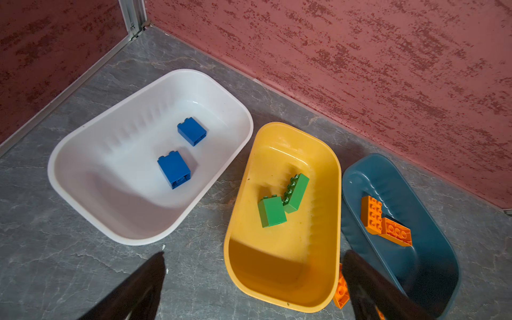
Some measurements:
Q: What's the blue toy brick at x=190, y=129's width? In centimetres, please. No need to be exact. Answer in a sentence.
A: The blue toy brick at x=190, y=129 is roughly 4 cm across.
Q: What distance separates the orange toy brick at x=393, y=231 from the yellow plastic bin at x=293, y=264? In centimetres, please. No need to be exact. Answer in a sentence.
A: A string stretched from the orange toy brick at x=393, y=231 to the yellow plastic bin at x=293, y=264 would measure 22 cm.
